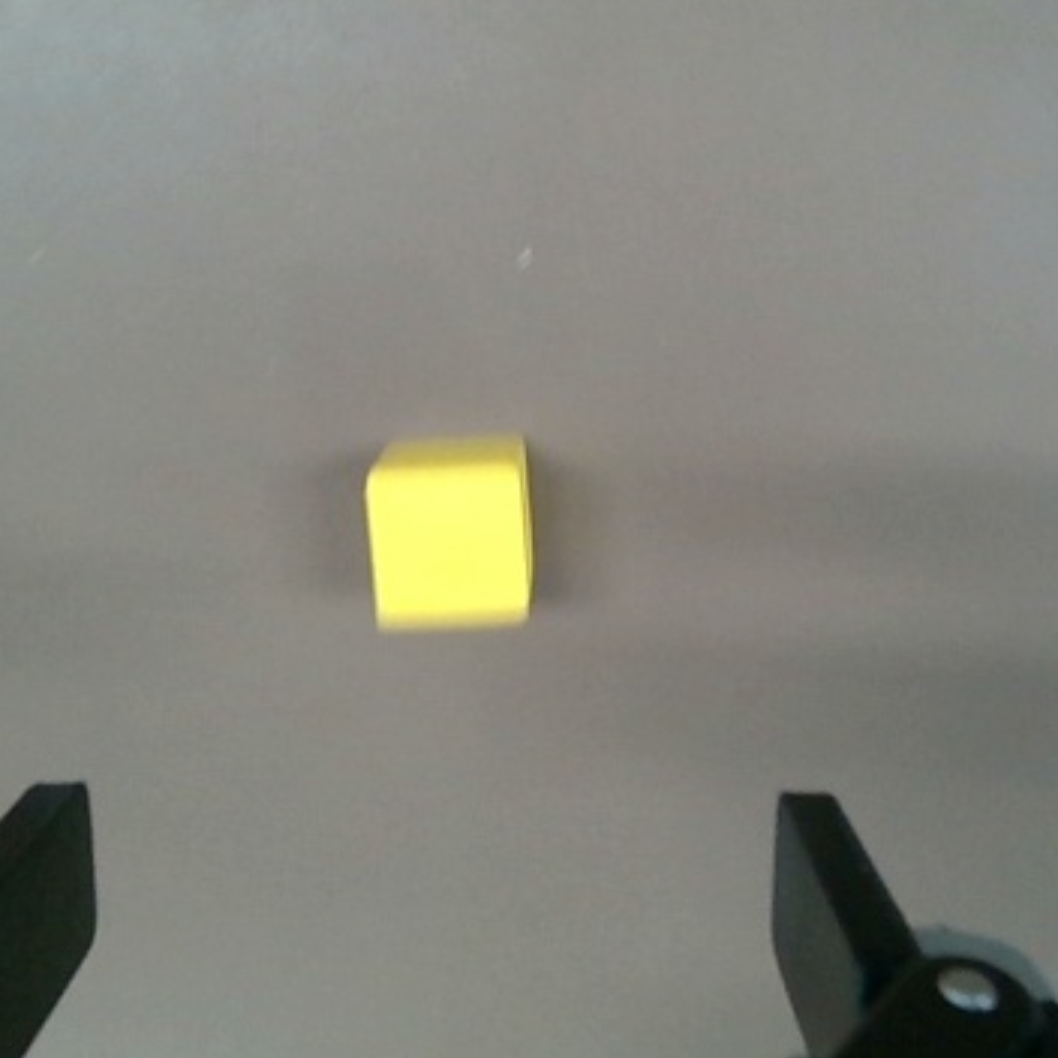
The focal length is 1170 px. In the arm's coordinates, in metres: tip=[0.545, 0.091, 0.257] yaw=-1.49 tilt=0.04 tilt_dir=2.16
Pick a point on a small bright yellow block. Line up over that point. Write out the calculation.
Small bright yellow block: pixel (449, 536)
Spot straight below the gripper: (506, 499)
Error right in the picture ≈ -0.019 m
Error up in the picture ≈ -0.012 m
Picture right, in the arm's axes = (cos(yaw), sin(yaw)) = (cos(-1.49), sin(-1.49)) = (0.081, -0.997)
Picture up, in the arm's axes = (-sin(yaw), cos(yaw)) = (0.997, 0.081)
Move = error right × picture right + error up × picture up = -0.019 × (0.081, -0.997) + (-0.012) × (0.997, 0.081) = (-0.014, 0.018) m
New position = tip + move = (0.545, 0.091) + (-0.014, 0.018) = (0.531, 0.109) m
Length of the move = √((-0.014)² + 0.018²) = 0.023 m
Lined up before the move (within 0.02 m)? 0.023 ≥ 0.02, so no
